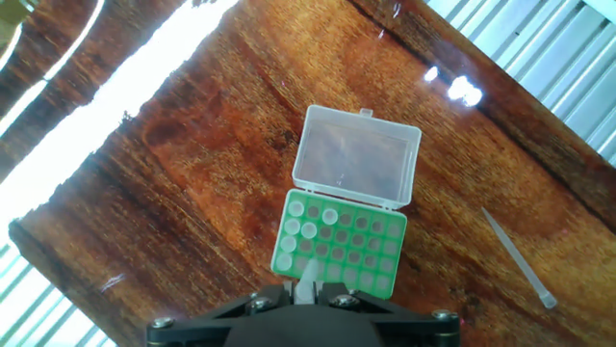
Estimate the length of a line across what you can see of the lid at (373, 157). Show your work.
Physical size: about 13.4 cm
Opposite edges: (301, 141), (414, 167)
Apparent size = sqrt((414 - 301)^2 + (167 - 141)^2) = 116 px
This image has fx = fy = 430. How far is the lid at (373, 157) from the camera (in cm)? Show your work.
Distance from the camera = focal length * physical size / apparent size = 430 * 13.4 / 116 = 49.7 cm
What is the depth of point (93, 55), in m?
0.584
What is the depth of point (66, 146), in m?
0.581
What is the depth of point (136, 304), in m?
0.572
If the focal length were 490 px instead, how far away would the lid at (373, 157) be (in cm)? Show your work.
Distance from the camera = focal length * physical size / apparent size = 490 * 13.4 / 116 = 56.6 cm
